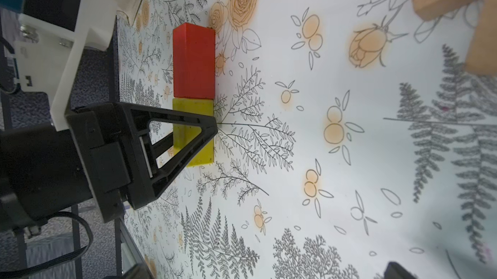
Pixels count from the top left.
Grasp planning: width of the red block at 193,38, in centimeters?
~3.7 centimeters
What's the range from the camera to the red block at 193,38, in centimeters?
~21.1 centimeters
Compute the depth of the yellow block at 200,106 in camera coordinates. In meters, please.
~0.220 meters
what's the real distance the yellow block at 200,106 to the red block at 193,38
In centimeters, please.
~5.6 centimeters
